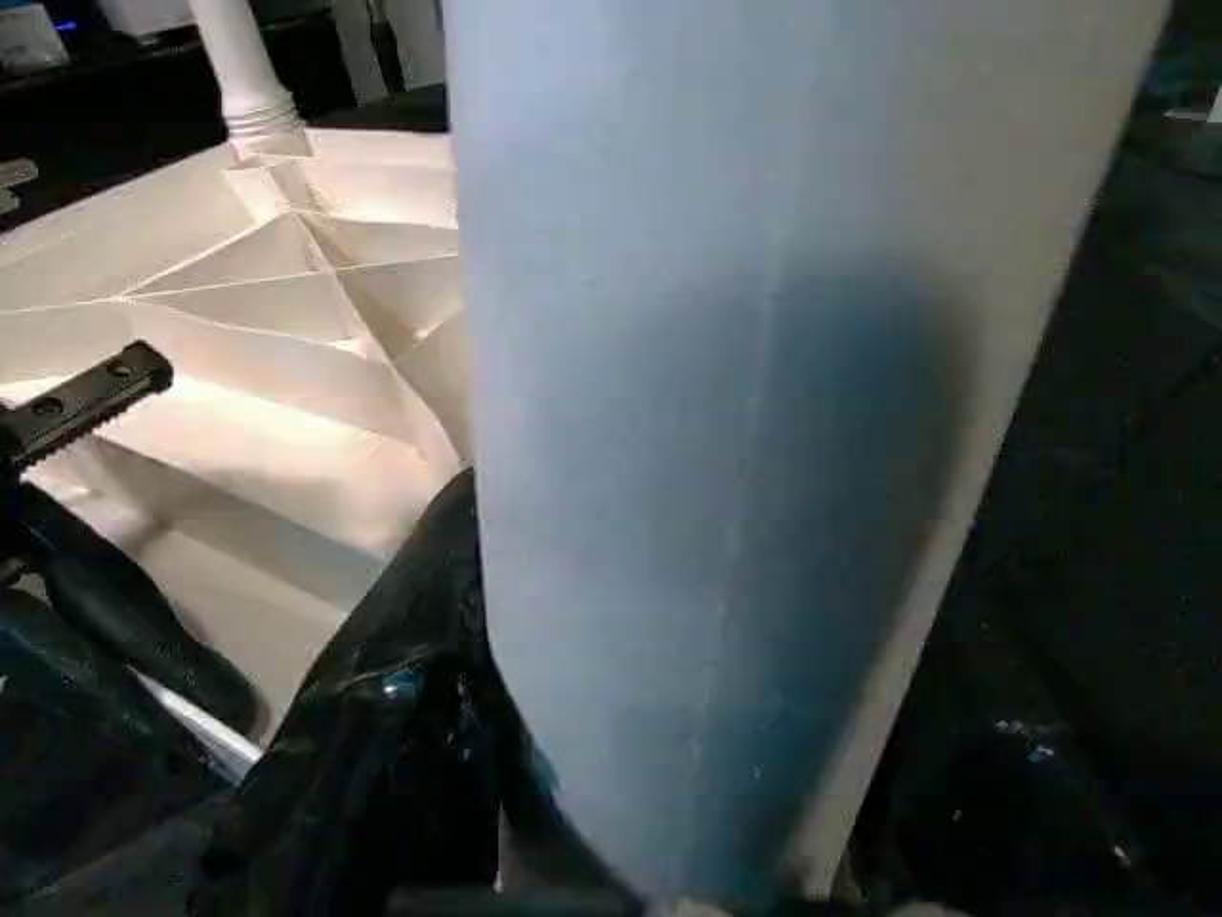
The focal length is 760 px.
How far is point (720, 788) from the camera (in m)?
0.07
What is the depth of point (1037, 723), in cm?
6.4
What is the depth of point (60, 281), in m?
0.43
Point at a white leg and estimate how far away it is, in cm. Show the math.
Position in the image: (256, 106)
Opposite edges: (216, 74), (268, 56)
Size in pixels = √((268 - 216)² + (74 - 56)²) = 55 px
Actual size ≈ 3.5 cm
Depth = focal length · actual size / size in pixels = 760 · 3.5 / 55 = 48.4 cm
